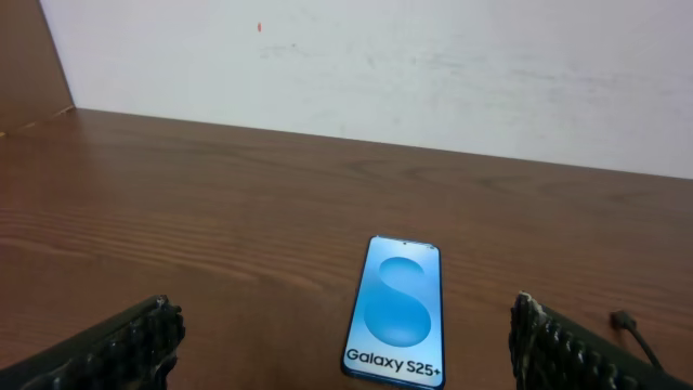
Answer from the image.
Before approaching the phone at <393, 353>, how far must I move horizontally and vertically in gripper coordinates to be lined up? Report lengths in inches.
It's 1.3 inches to the right and 5.9 inches down.
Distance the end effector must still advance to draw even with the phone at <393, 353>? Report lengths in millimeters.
112 millimeters along the approach axis.
